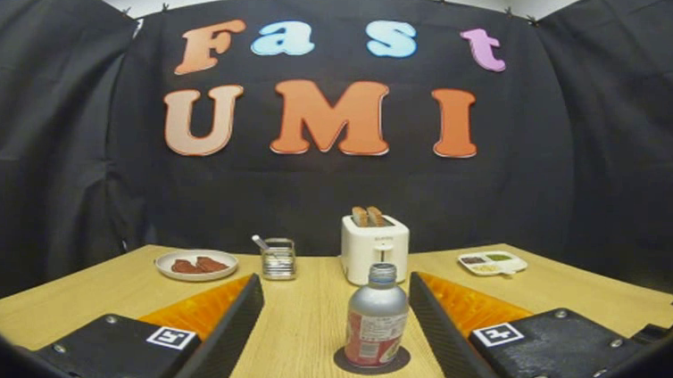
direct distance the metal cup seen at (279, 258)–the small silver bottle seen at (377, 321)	44.7 centimetres
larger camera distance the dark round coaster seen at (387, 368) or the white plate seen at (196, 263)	the white plate
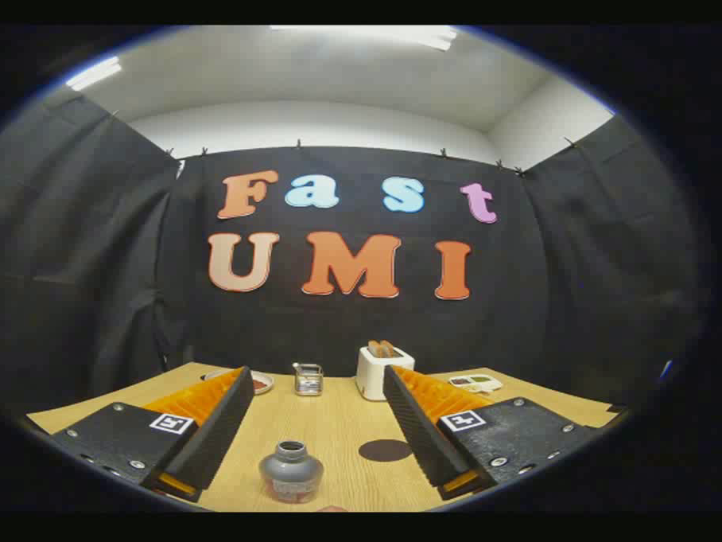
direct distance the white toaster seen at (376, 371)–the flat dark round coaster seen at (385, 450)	29.4 centimetres
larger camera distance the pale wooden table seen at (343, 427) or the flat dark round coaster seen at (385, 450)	the pale wooden table
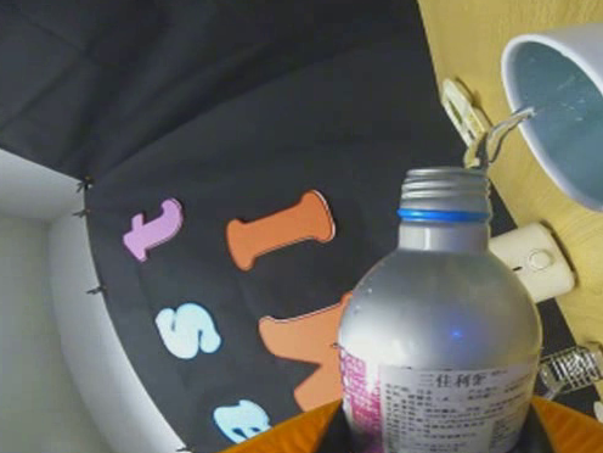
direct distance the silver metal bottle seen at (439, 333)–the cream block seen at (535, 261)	50.1 centimetres
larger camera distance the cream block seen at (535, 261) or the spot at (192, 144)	the spot at (192, 144)
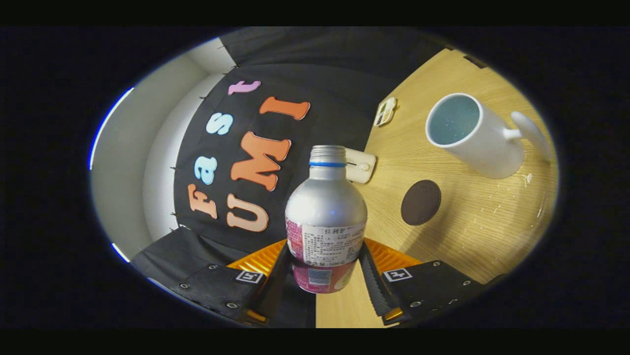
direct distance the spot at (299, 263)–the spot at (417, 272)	9.0 centimetres
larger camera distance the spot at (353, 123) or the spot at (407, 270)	the spot at (353, 123)
